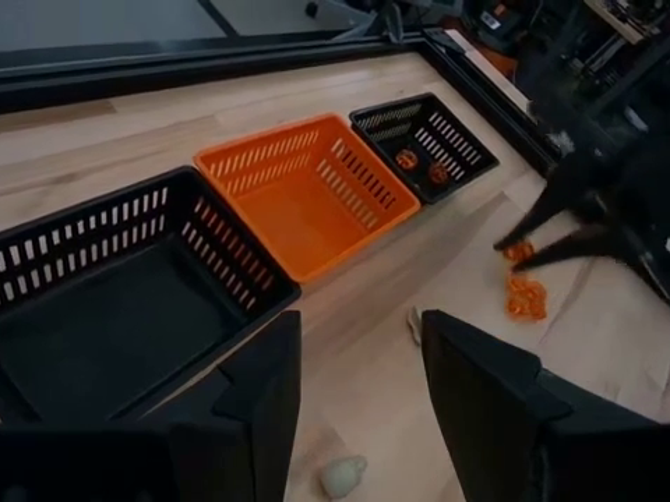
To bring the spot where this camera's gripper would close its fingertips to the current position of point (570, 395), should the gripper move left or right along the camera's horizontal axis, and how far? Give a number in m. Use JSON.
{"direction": "right", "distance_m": 0.026}

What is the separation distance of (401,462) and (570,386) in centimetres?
26.5

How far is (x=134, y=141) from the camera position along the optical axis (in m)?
0.353

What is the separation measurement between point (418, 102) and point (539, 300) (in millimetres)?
250

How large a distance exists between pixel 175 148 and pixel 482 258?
318 mm

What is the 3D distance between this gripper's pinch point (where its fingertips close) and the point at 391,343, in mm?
256

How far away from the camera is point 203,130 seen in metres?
0.394

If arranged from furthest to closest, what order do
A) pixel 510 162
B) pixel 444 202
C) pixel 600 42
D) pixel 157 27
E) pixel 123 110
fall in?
pixel 600 42 → pixel 157 27 → pixel 510 162 → pixel 444 202 → pixel 123 110

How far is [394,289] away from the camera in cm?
39.2

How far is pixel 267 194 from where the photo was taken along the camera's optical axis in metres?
0.383

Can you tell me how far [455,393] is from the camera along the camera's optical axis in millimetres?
86

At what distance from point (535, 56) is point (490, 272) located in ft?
10.258

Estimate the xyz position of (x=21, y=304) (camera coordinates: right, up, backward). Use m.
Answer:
(-0.176, -0.030, -0.249)

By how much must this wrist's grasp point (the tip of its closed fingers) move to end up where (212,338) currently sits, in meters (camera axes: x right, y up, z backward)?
(-0.088, -0.037, -0.182)

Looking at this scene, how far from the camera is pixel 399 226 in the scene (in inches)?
17.48

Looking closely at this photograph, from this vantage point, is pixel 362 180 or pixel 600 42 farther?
pixel 600 42

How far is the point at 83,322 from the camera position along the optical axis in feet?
0.851

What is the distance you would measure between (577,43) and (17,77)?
3.395 metres

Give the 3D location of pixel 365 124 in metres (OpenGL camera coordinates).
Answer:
(0.029, 0.123, -0.443)

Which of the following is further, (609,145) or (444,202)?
(444,202)

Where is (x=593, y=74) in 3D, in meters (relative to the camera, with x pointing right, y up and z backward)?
(1.673, 1.143, -2.933)

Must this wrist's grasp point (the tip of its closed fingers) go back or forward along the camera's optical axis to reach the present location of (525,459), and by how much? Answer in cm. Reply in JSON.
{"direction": "back", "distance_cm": 4.6}

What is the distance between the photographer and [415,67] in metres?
0.662

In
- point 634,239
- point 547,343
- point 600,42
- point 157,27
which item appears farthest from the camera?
point 600,42

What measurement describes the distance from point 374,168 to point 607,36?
10.495 feet

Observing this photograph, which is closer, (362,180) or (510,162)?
(362,180)

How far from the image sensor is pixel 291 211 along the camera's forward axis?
1.261 feet
